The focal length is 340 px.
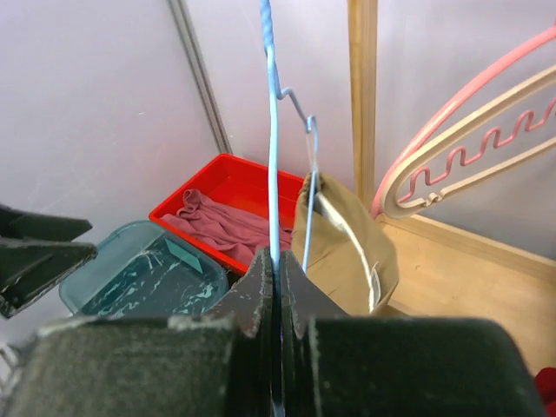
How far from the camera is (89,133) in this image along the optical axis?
0.73 m

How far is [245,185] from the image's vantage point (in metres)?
0.99

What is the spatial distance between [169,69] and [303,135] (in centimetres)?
36.8

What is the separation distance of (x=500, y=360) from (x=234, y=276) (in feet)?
2.51

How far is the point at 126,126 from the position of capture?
794 mm

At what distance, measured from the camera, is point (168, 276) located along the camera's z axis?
2.633 feet

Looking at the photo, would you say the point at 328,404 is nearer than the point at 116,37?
Yes

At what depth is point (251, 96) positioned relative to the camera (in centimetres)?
86.2

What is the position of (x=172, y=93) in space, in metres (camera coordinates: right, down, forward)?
(-0.278, -0.303, 0.864)

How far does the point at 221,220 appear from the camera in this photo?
87.5cm

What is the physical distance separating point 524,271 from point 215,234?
66.2 centimetres

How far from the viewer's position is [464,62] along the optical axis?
1.731 ft

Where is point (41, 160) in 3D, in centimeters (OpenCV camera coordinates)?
(-48.1, -10.4, 67.3)

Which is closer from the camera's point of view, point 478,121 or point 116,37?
point 478,121

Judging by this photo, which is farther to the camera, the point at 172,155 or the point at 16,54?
the point at 172,155

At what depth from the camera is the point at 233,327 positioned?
0.130 ft

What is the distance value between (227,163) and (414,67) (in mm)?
574

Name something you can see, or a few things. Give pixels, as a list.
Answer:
- light-blue hanger (274,130)
